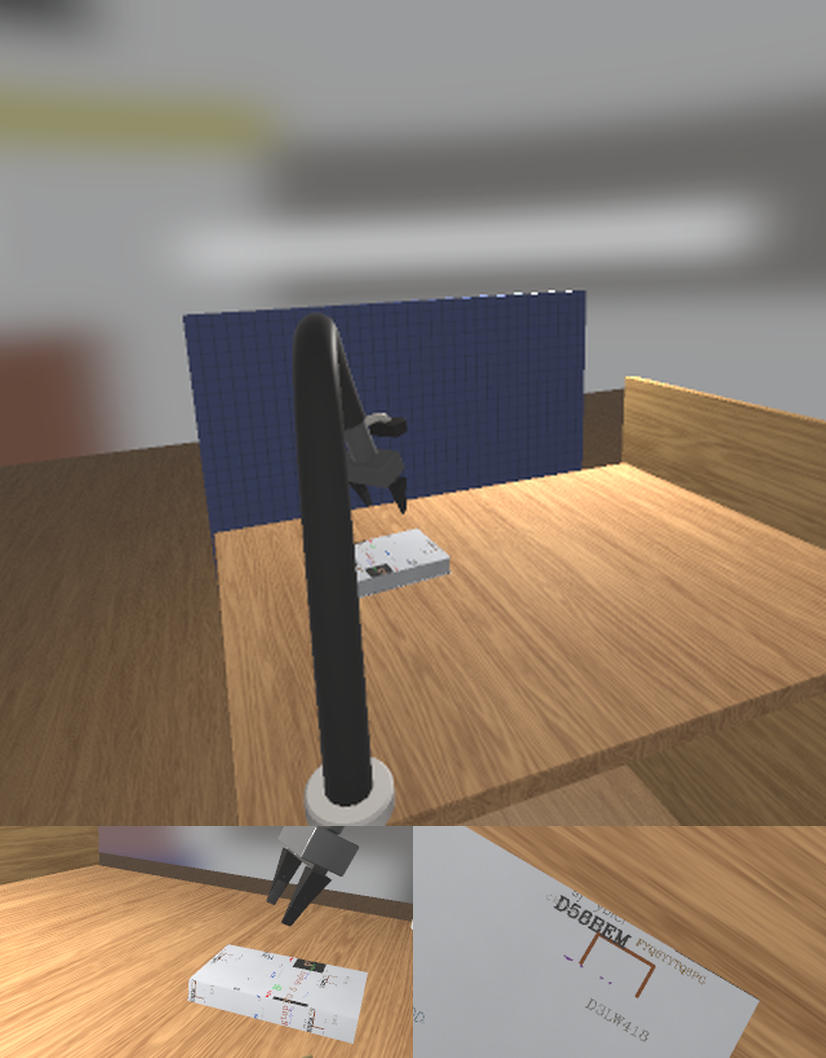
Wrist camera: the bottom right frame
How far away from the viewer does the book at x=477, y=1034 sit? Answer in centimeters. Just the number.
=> 21.1
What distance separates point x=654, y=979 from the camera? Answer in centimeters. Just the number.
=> 22.7
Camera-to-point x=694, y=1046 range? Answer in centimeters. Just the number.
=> 22.5
